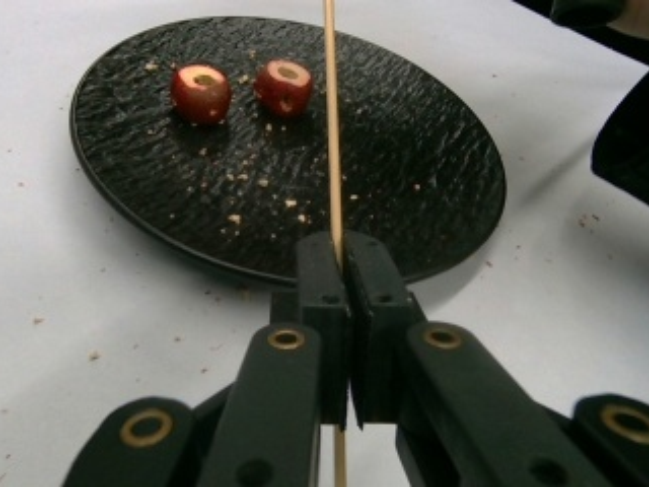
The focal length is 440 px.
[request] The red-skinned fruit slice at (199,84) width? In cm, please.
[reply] 2.8 cm
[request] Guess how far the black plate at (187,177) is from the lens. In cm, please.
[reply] 18.8 cm
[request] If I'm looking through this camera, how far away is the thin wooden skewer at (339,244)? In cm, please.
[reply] 10.4 cm
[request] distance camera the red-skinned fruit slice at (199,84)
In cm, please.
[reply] 21.6 cm
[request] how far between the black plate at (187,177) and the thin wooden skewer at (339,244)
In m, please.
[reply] 0.105 m
